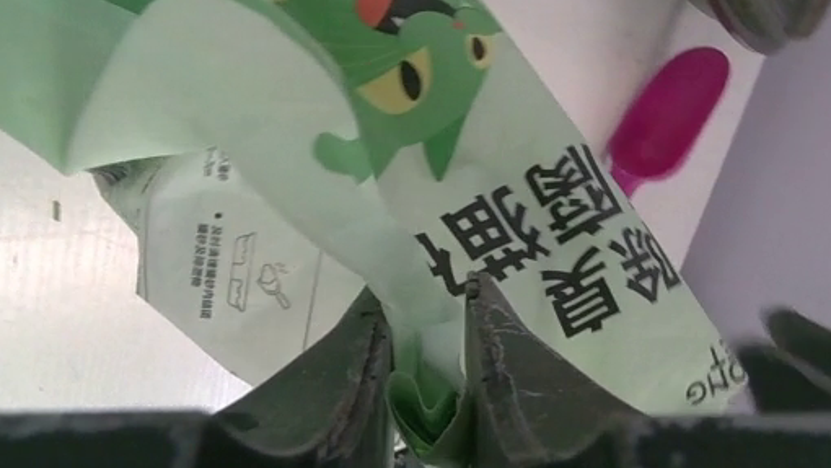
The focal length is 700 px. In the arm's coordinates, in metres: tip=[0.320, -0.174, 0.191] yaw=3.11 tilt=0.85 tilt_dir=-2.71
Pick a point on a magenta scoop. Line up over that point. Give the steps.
Magenta scoop: at (659, 129)
Where the gripper would land: (89, 72)
Offset right in the image ≈ 0.389 m
Offset up in the image ≈ -0.143 m
Image right, in the arm's axes = (cos(yaw), sin(yaw)) = (cos(3.11), sin(3.11)) = (-1.000, 0.032)
Image up, in the arm's axes = (-sin(yaw), cos(yaw)) = (-0.032, -1.000)
Move = offset right · image right + offset up · image up = 0.389 · (-1.000, 0.032) + (-0.143) · (-0.032, -1.000) = (-0.384, 0.155) m
Goal = tip + move = (0.320, -0.174) + (-0.384, 0.155) = (-0.064, -0.019) m
Distance to move = √((-0.384)² + 0.155²) = 0.414 m
Lined up already (within 0.02 m)? 0.414 ≥ 0.02, so no
